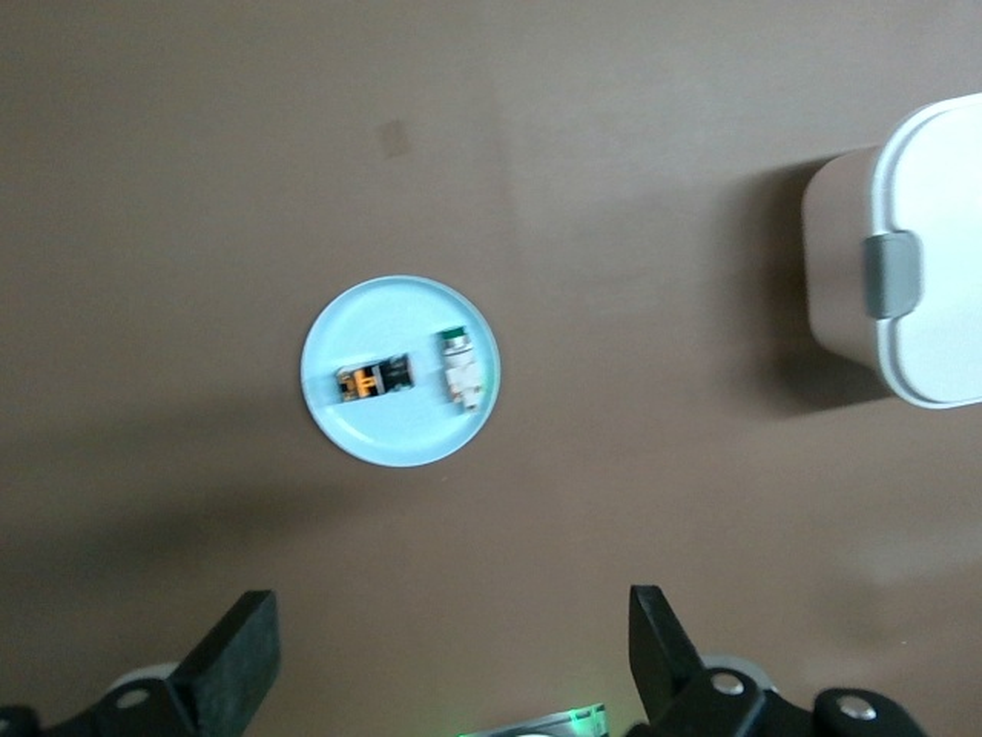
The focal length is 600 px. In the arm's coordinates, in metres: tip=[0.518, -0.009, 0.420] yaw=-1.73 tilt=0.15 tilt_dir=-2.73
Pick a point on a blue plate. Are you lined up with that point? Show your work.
Blue plate: at (390, 315)
Going straight down, the gripper lands at: (449, 350)
Offset right in the picture ≈ -0.055 m
Offset up in the picture ≈ 0.032 m
Picture right, in the arm's axes = (cos(yaw), sin(yaw)) = (cos(-1.73), sin(-1.73)) = (-0.159, -0.987)
Picture up, in the arm's axes = (-sin(yaw), cos(yaw)) = (0.987, -0.159)
Move = offset right · picture right + offset up · picture up = -0.055 · (-0.159, -0.987) + 0.032 · (0.987, -0.159) = (0.040, 0.049) m
New position = tip + move = (0.518, -0.009) + (0.040, 0.049) = (0.558, 0.040) m
Distance to move = √(0.040² + 0.049²) = 0.063 m
Lined up (within 0.02 m)? 0.063 ≥ 0.02, so no
